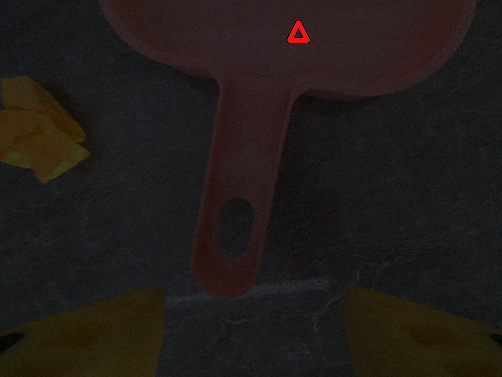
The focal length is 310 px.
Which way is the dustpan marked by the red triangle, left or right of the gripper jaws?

Right

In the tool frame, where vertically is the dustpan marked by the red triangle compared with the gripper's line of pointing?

Up 7.5cm

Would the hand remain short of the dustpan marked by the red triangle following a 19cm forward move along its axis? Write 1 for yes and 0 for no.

0

